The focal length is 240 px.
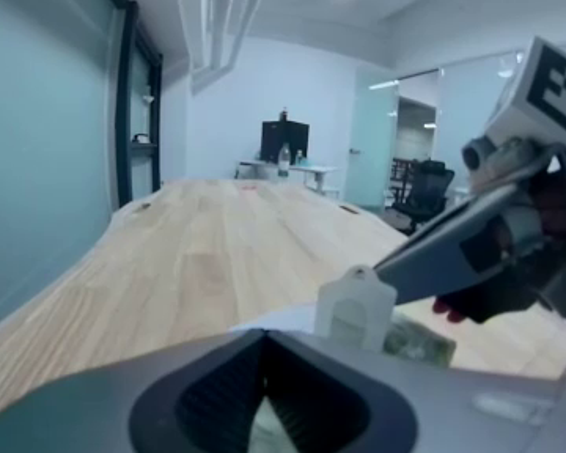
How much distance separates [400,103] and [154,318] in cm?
499.6

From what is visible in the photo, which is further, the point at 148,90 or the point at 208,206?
the point at 148,90

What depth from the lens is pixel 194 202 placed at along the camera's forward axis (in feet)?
2.47

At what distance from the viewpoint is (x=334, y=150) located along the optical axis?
12.221 feet

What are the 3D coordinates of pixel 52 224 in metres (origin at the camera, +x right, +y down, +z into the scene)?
(-0.847, 0.000, 0.652)

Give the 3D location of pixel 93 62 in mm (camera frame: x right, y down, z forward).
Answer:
(-892, -784, 780)

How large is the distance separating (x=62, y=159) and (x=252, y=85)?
296.6cm

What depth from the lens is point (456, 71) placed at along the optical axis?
8.328 ft

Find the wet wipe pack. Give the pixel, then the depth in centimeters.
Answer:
(423,345), 15.5 centimeters

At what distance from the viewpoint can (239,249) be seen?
42.9 cm

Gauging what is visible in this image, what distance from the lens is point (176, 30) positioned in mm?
1309

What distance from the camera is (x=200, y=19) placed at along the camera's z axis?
152.1cm

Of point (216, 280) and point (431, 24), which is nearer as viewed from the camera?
point (216, 280)

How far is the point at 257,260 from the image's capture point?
0.39 meters

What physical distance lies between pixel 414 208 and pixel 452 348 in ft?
9.91

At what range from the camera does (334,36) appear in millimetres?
3152

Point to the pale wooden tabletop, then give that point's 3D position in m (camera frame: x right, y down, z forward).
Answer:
[213, 244], at (-0.133, 0.035, 0.439)

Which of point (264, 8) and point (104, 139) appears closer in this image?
point (104, 139)

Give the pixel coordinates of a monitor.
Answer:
[282,140]

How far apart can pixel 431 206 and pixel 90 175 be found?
3369 mm
